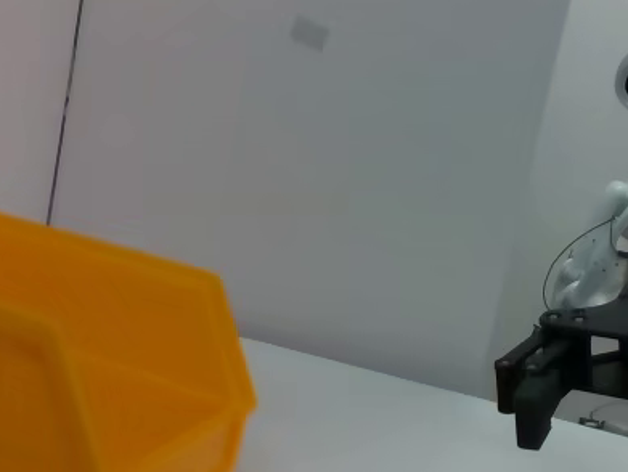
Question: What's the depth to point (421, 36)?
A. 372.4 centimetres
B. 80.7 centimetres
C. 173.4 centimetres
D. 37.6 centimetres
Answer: B

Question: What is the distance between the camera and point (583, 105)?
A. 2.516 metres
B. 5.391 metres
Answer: A

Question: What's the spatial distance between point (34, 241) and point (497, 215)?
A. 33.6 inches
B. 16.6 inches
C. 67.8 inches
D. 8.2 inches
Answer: B

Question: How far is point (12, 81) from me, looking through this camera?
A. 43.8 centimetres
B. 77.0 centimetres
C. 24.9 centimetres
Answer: B

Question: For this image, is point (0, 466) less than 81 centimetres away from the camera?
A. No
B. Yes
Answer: B

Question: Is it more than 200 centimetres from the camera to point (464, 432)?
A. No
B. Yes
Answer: A

